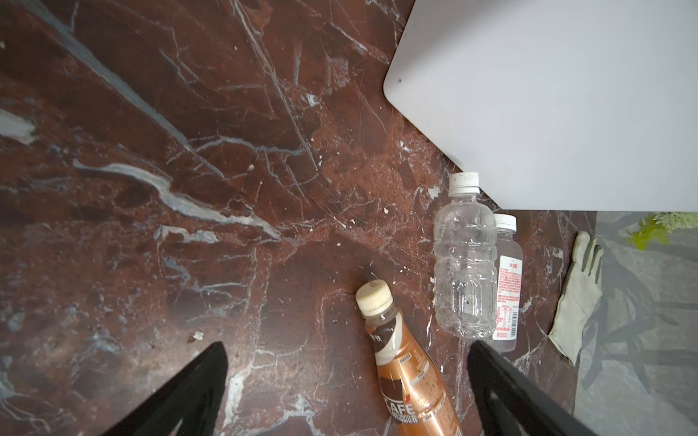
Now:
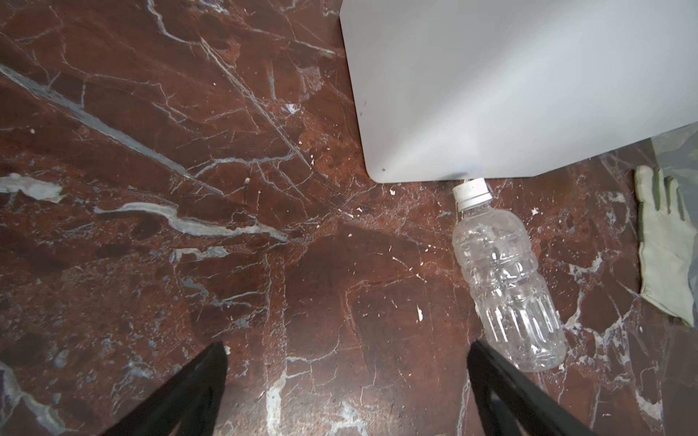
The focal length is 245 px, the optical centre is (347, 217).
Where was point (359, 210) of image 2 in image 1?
[352, 222]
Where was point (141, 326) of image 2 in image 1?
[112, 300]
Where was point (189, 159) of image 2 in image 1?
[192, 129]
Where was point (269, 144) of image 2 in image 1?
[281, 133]
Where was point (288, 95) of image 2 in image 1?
[310, 84]
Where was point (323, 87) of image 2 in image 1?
[347, 85]
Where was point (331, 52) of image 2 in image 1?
[364, 47]
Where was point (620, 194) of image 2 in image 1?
[561, 251]
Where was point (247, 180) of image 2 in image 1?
[250, 167]
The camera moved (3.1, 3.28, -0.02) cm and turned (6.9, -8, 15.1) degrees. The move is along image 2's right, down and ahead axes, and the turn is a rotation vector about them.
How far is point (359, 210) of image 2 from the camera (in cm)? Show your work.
Match in image 1: (352, 222)
Lens distortion: small
Without the rotation = (352, 222) rotated by (-6.9, 8, -15.1) degrees = (391, 246)
Parallax in y = 246 - 210 = 36 px
Pixels from centre = 246 - 217 = 29 px
Depth = (focal length × move down - pixels from centre × move ahead) / parallax = (245 × 3.28 - 29 × (-0.02)) / 36 = (803.6 - (-0.58)) / 36 = 804.18 / 36 = 22.3 cm
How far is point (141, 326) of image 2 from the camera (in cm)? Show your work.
Match in image 1: (112, 300)
Lens distortion: small
Without the rotation = (112, 300) rotated by (-6.9, 8, -15.1) degrees = (189, 375)
Parallax in y = 375 - 326 = 49 px
Pixels from centre = 375 - 217 = 158 px
Depth = (focal length × move down - pixels from centre × move ahead) / parallax = (245 × 3.28 - 158 × (-0.02)) / 49 = (803.6 - (-3.16)) / 49 = 806.76 / 49 = 16.5 cm
